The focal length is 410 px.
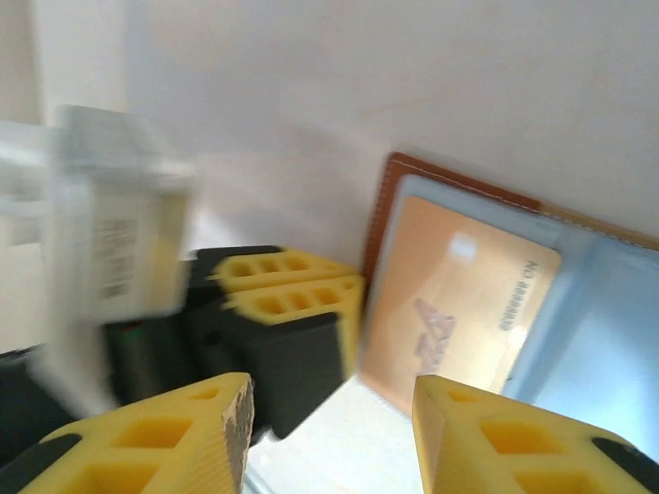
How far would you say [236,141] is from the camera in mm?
225

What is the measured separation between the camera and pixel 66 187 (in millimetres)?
82

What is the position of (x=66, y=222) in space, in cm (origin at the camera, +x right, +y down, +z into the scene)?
(-5.6, -0.5, 8.6)

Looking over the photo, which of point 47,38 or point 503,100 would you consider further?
point 47,38

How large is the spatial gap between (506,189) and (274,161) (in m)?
0.116

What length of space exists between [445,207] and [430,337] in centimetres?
4.8

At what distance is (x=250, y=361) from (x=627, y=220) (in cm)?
11.7

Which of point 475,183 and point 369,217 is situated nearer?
point 475,183

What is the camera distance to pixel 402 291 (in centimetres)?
15.6

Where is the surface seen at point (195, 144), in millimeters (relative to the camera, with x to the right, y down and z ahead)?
(-84, -65, 255)

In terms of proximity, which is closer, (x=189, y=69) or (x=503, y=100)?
(x=503, y=100)

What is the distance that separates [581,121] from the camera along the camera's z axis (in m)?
0.114

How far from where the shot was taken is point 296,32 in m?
0.180

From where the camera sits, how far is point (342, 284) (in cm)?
16.3

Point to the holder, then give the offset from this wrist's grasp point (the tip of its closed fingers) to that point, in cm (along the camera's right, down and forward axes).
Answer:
(380, 211), offset (2.0, -4.8, 7.1)

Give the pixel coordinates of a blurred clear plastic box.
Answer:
(104, 247)

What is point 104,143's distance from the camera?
8.7 centimetres

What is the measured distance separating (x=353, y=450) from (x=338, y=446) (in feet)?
0.036

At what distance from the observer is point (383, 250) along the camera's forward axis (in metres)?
0.162
